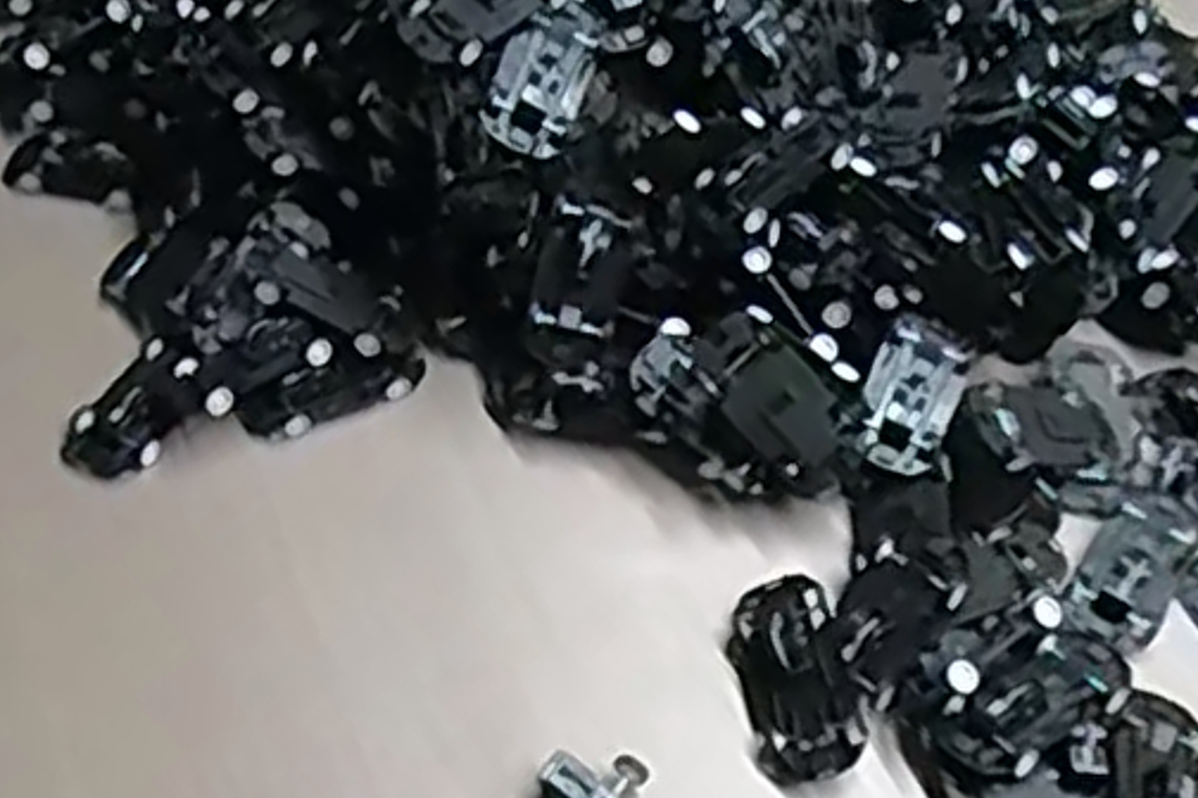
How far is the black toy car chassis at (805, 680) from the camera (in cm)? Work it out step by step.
Endpoints: (769, 580), (825, 780)
Real size ≈ 6.4 cm
Size in pixels = √((825 − 769)² + (780 − 580)²) = 208 px
Focal length ≈ 1410 px
Depth = focal length × real size ÷ size in pixels = 1410 × 6.4 ÷ 208 = 43.4 cm
